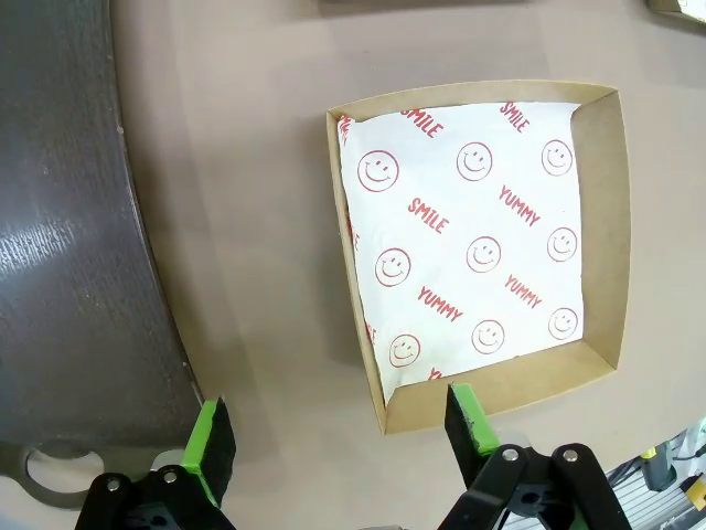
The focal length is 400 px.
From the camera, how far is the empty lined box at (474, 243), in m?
about 0.185 m
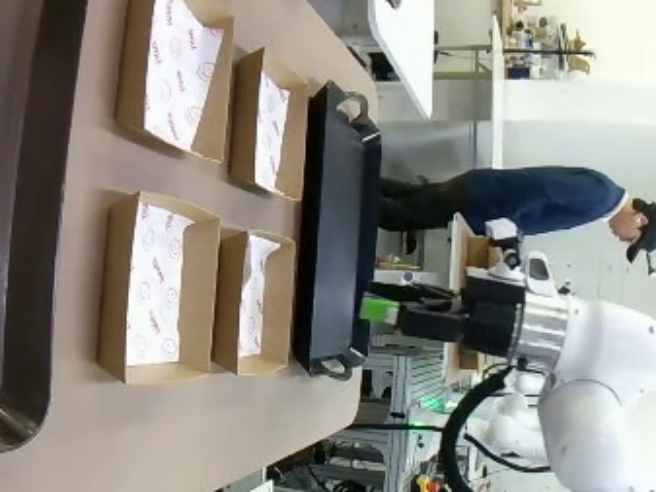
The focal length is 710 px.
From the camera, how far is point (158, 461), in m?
about 0.592 m
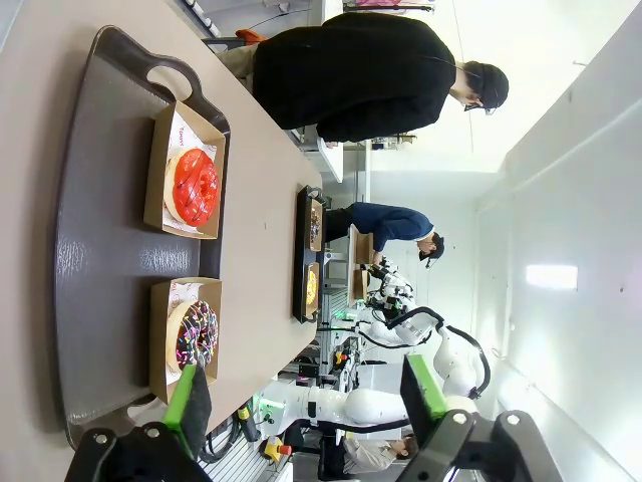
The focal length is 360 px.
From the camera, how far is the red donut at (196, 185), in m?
about 0.414 m
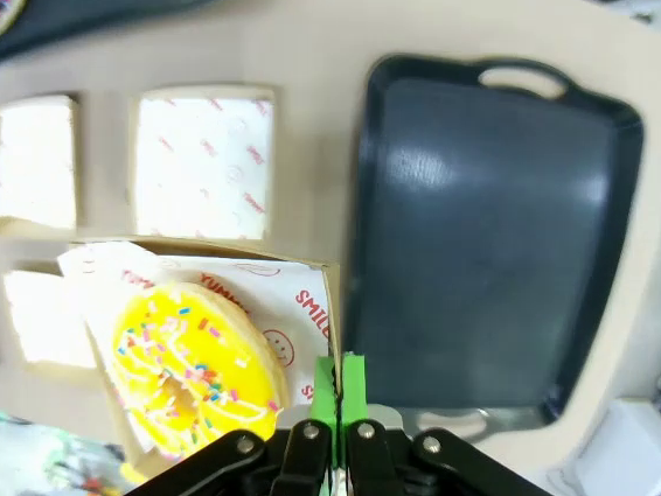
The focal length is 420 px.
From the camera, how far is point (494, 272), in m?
about 0.401 m
